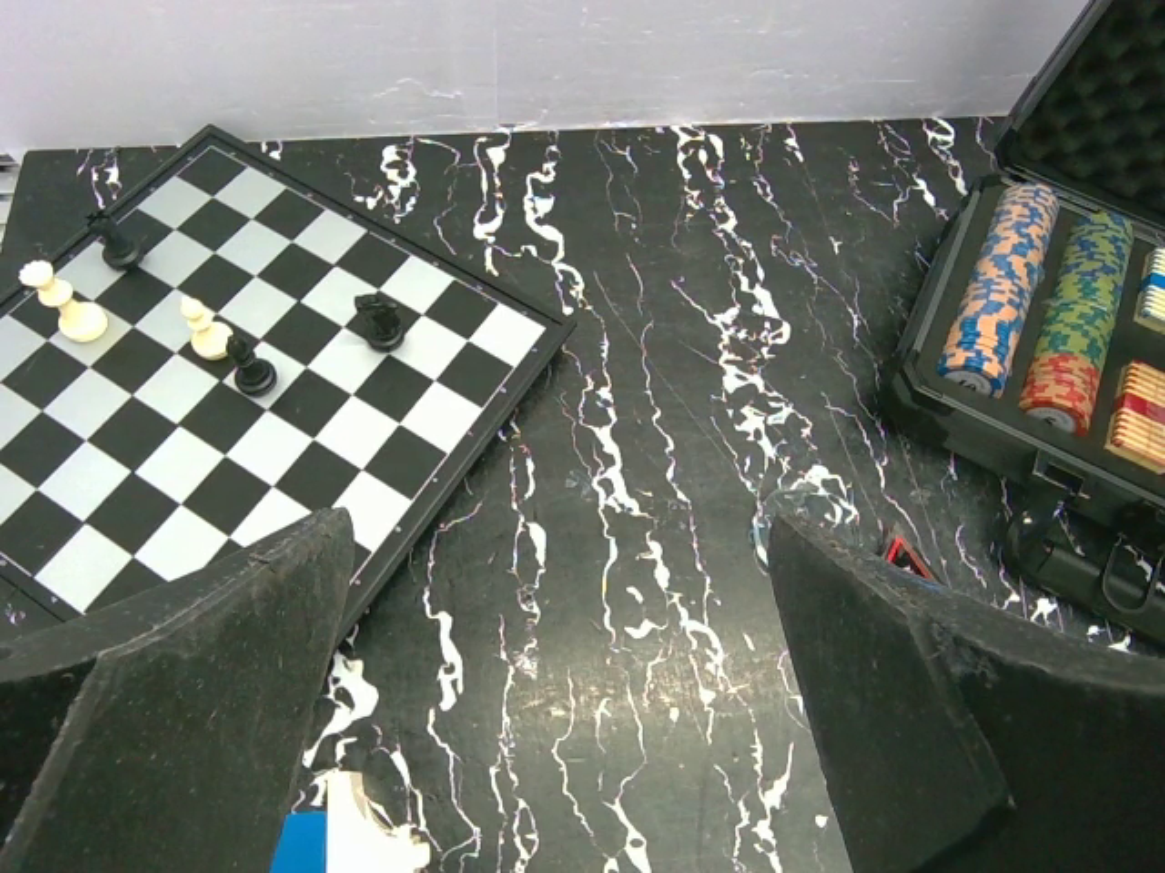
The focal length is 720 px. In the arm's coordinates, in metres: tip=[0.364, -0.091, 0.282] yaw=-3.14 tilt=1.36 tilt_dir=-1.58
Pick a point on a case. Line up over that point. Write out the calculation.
Case: at (1020, 428)
Where the gripper would land: (525, 704)
Error right in the image ≈ 0.284 m
Error up in the image ≈ 0.149 m
Image right, in the arm's axes = (cos(yaw), sin(yaw)) = (cos(-3.14), sin(-3.14)) = (-1.000, -0.002)
Image up, in the arm's axes = (-sin(yaw), cos(yaw)) = (0.002, -1.000)
Move = error right · image right + error up · image up = 0.284 · (-1.000, -0.002) + 0.149 · (0.002, -1.000) = (-0.284, -0.150) m
Goal = tip + move = (0.364, -0.091) + (-0.284, -0.150) = (0.080, -0.241) m
Distance to move = √((-0.284)² + (-0.150)²) = 0.321 m
Lined up before the move (within 0.02 m)? 0.321 ≥ 0.02, so no
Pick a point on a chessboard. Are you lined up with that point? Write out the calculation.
Chessboard: at (186, 462)
Where the gripper would land: (525, 704)
Error right in the image ≈ -0.199 m
Error up in the image ≈ 0.123 m
Image right, in the arm's axes = (cos(yaw), sin(yaw)) = (cos(-3.14), sin(-3.14)) = (-1.000, -0.002)
Image up, in the arm's axes = (-sin(yaw), cos(yaw)) = (0.002, -1.000)
Move = error right · image right + error up · image up = -0.199 · (-1.000, -0.002) + 0.123 · (0.002, -1.000) = (0.199, -0.123) m
Goal = tip + move = (0.364, -0.091) + (0.199, -0.123) = (0.563, -0.214) m
Distance to move = √(0.199² + (-0.123)²) = 0.234 m
Lined up (within 0.02 m)? 0.234 ≥ 0.02, so no
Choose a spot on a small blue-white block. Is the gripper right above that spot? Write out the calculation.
Small blue-white block: at (337, 839)
Where the gripper would land: (525, 704)
Error right in the image ≈ -0.084 m
Error up in the image ≈ -0.065 m
Image right, in the arm's axes = (cos(yaw), sin(yaw)) = (cos(-3.14), sin(-3.14)) = (-1.000, -0.002)
Image up, in the arm's axes = (-sin(yaw), cos(yaw)) = (0.002, -1.000)
Move = error right · image right + error up · image up = -0.084 · (-1.000, -0.002) + (-0.065) · (0.002, -1.000) = (0.084, 0.065) m
Goal = tip + move = (0.364, -0.091) + (0.084, 0.065) = (0.448, -0.026) m
Distance to move = √(0.084² + 0.065²) = 0.106 m
Lined up (within 0.02 m)? 0.106 ≥ 0.02, so no
